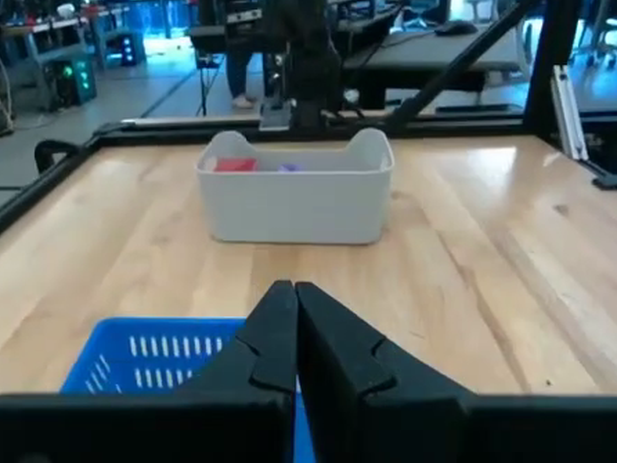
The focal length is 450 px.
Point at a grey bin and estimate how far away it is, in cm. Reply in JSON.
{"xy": [296, 203], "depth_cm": 43.8}
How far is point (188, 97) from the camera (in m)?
3.63
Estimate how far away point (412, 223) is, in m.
0.50
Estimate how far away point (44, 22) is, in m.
3.65
